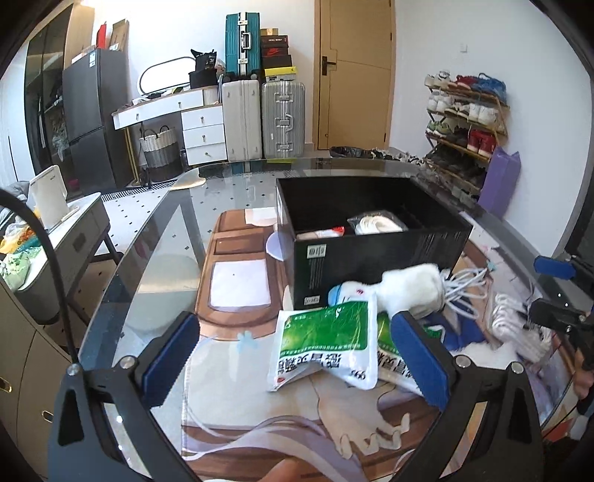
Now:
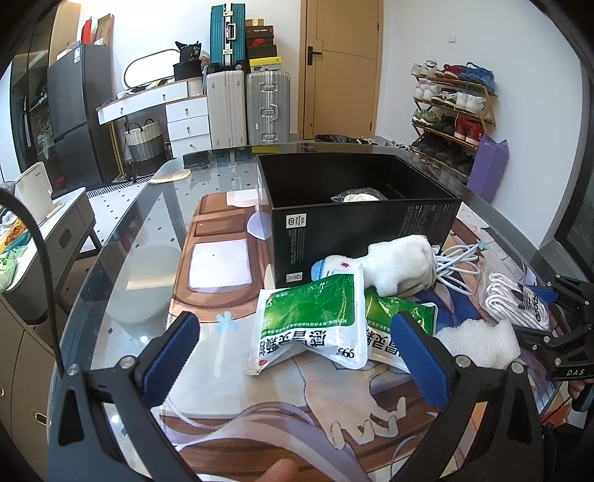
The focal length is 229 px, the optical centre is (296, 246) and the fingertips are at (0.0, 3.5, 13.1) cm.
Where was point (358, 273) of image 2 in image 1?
[372, 300]
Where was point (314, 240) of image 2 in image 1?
[331, 267]
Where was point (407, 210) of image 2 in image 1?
[419, 238]
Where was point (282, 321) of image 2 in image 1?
[300, 343]
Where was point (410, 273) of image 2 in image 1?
[420, 300]
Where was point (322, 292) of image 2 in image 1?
[338, 317]
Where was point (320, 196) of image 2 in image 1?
[337, 217]
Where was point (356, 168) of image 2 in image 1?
[371, 190]
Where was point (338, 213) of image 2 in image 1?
[355, 243]
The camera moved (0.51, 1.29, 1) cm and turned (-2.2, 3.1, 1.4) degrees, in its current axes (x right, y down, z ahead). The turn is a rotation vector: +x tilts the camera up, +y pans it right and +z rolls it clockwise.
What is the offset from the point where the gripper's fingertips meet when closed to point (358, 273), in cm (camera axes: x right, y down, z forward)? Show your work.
Same point in image 1: (372, 300)
Lens distortion: too large to triangulate
Depth by eye ≈ 14.4 cm
Right of the camera ≈ 4.1 cm
Down from the camera ≈ 1.7 cm
From the fingertips = (right, down, depth) − fingertips = (4.1, 1.7, 14.4) − (0.0, 3.5, 13.1) = (4.1, -1.8, 1.3) cm
If I closed now, would that point be between the fingertips? no
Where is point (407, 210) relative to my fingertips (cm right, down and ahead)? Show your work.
Same point in image 1: (419, 238)
Lens distortion: too large to triangulate
Depth by eye ≈ 16.0 cm
Right of the camera ≈ 8.6 cm
Down from the camera ≈ -2.8 cm
From the fingertips = (right, down, depth) − fingertips = (8.6, -2.8, 16.0) − (0.0, 3.5, 13.1) = (8.6, -6.3, 2.9) cm
If I closed now, would that point be between the fingertips? no
